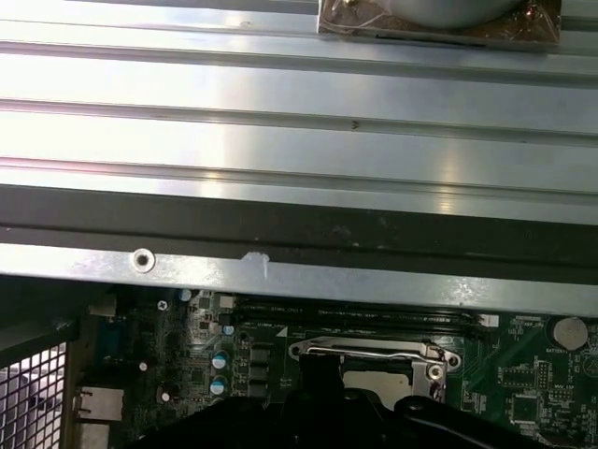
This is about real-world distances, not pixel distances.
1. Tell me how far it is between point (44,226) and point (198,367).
~6.7 in
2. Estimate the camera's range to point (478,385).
~8.7 in
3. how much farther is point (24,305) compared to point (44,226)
~2.0 in
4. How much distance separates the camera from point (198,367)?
~8.7 in
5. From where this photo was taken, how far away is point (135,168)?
~9.8 in
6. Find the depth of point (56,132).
~9.8 in
